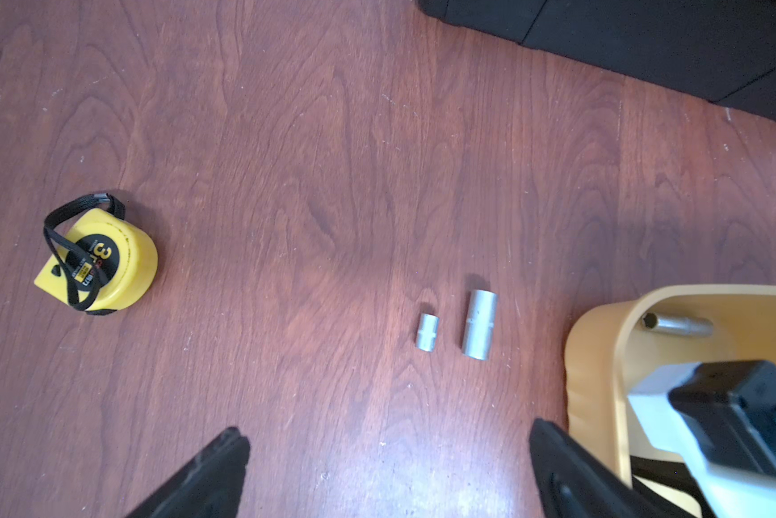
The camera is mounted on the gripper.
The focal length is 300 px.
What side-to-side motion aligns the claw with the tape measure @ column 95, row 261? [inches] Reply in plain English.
Centering the tool tip on the tape measure @ column 95, row 261 calls for a sideways translation of 7.4 in to the left.
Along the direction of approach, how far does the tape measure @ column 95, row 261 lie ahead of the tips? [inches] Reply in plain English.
The remaining forward travel before the fingers are even with the tape measure @ column 95, row 261 is 4.2 in.
